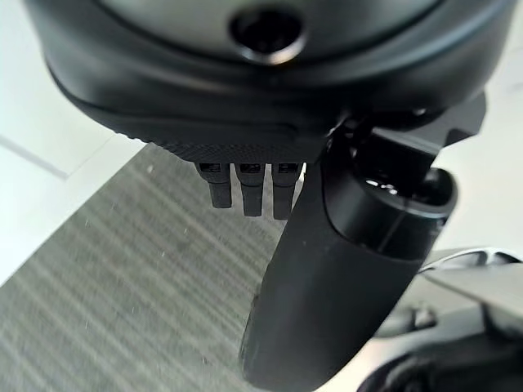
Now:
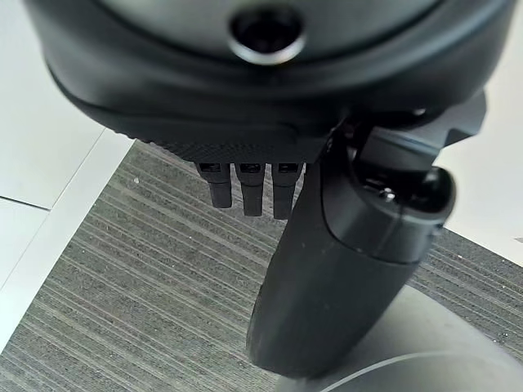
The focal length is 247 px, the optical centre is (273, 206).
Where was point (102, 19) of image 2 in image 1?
on the gripper
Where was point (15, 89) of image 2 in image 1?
hidden
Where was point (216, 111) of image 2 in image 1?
on the gripper
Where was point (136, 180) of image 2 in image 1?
[148, 169]
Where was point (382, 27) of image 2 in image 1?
on the gripper
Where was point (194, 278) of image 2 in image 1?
[179, 268]
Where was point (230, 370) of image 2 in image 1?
[193, 363]
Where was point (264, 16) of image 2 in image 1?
on the gripper
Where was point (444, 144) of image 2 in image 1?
on the gripper
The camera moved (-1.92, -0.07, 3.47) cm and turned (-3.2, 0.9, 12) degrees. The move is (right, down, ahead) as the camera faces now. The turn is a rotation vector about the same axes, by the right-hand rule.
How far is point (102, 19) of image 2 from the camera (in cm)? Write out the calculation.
Match in image 1: it moves with the camera, so can't triangulate
Depth ≈ 4.4 cm
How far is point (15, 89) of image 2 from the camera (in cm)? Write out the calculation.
Match in image 1: hidden, so can't triangulate
Depth ≈ 36.0 cm
